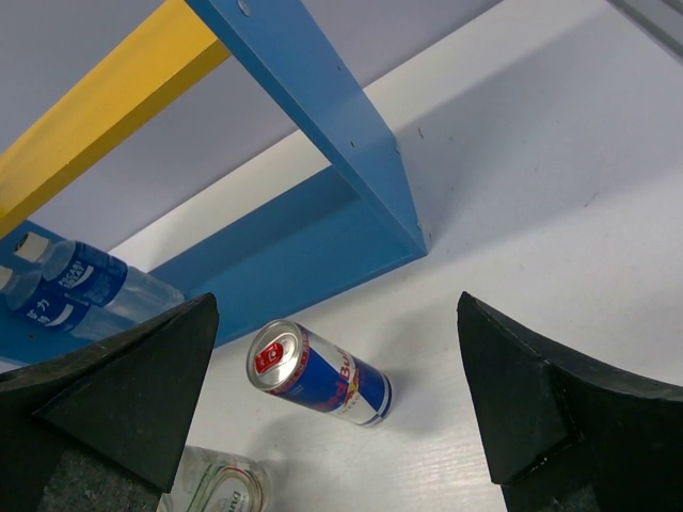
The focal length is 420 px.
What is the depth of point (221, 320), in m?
0.546
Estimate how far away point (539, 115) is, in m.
0.438
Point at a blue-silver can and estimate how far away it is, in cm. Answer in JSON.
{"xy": [320, 376], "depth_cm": 29.5}
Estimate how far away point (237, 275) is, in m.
0.574
